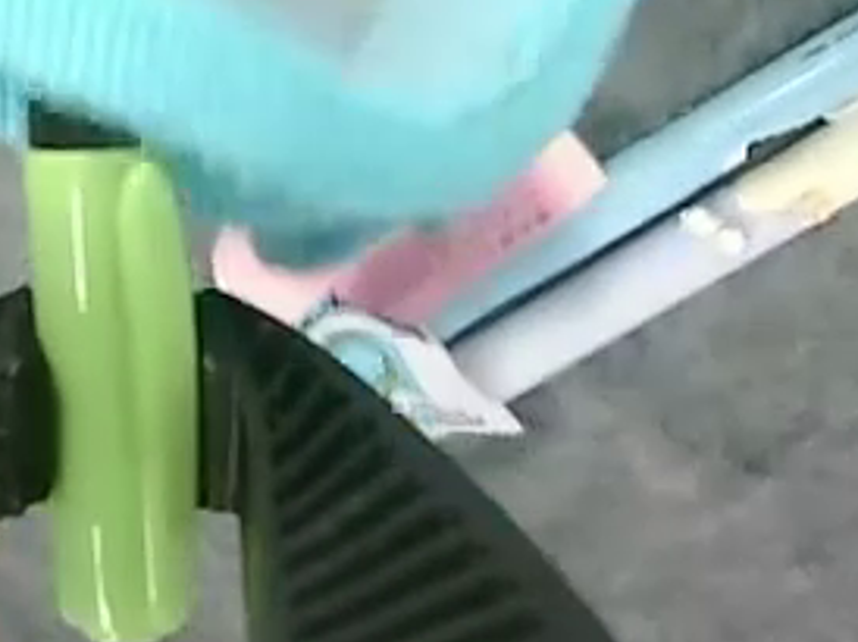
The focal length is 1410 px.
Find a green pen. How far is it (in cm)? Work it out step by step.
Pixel: (114, 399)
Edges: (56, 400), (194, 391)
Apparent size = sqrt((194 - 56)^2 + (400 - 391)^2) = 138 px
Physical size ≈ 1.2 cm
Distance from the camera = focal length * physical size / apparent size = 1410 * 1.2 / 138 = 12.3 cm
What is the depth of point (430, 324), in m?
0.229
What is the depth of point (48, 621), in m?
0.263
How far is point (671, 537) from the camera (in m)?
0.253
